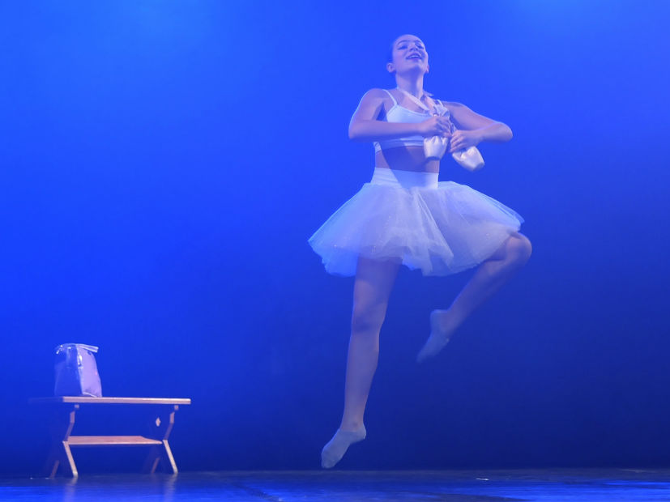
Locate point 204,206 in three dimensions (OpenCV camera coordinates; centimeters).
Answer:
(-57, -20, 407)

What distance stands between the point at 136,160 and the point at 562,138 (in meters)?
1.97

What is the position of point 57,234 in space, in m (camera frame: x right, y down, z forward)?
(-1.16, -0.07, 3.93)

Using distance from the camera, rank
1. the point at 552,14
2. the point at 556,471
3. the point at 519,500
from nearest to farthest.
the point at 519,500
the point at 556,471
the point at 552,14

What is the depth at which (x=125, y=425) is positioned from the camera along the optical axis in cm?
402

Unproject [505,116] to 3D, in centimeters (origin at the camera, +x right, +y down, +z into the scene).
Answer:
(80, -63, 430)

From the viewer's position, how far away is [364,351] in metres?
3.23

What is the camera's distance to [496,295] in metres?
4.28

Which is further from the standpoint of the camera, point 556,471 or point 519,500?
point 556,471

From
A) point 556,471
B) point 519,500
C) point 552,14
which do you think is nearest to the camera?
point 519,500

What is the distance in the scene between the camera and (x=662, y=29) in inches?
174

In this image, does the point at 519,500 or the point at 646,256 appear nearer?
the point at 519,500

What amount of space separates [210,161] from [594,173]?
181 cm

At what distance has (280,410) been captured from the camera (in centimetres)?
407

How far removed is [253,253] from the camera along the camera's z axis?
4.09 m

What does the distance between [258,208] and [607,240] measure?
165cm

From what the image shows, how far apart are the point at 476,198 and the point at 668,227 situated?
1.55m

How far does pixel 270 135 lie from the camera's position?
413cm

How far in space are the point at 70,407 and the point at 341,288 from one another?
1.25 m

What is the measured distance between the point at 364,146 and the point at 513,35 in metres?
0.90

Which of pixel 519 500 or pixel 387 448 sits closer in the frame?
pixel 519 500

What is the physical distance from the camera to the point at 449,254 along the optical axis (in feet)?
10.1

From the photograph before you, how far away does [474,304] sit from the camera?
324 cm
